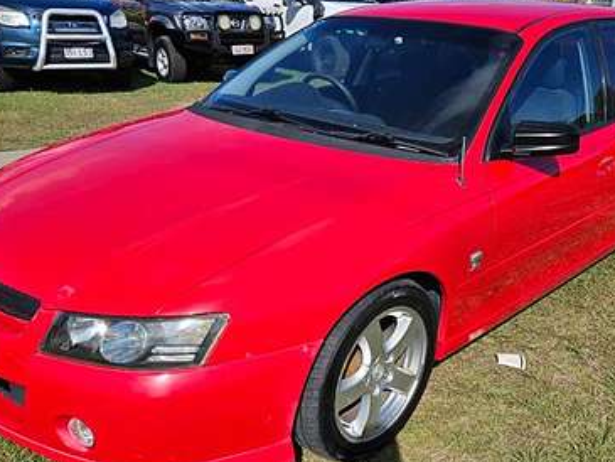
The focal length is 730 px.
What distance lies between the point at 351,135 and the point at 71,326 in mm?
1403

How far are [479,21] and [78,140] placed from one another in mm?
1917

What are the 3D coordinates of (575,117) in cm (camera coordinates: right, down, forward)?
(128, -54, 346)

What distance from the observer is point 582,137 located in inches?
136

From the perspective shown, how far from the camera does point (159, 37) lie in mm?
11880

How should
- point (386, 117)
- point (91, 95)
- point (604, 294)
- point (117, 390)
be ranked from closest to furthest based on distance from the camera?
point (117, 390), point (386, 117), point (604, 294), point (91, 95)

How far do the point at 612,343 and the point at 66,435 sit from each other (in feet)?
8.77

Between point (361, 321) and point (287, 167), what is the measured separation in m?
0.72

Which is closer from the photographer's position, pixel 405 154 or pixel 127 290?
pixel 127 290

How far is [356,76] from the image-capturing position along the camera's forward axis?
11.2ft

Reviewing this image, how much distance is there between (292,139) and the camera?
3.08 meters

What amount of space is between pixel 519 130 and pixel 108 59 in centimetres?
832

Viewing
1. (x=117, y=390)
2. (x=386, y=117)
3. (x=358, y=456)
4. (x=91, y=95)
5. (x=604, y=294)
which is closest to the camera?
(x=117, y=390)

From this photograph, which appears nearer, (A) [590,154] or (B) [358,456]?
(B) [358,456]

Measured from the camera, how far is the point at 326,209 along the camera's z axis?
2.49 metres

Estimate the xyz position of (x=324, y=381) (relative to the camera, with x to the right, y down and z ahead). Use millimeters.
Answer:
(54, 484, 2317)

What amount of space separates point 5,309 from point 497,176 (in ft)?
6.12

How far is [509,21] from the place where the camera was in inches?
133

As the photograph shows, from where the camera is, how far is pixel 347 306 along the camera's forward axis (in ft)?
7.65

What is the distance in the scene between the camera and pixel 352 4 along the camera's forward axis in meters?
14.4

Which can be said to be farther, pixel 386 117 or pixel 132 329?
pixel 386 117

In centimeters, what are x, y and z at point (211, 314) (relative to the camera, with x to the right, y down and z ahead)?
(-28, 24, 211)

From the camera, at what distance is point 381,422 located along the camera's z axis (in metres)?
2.77
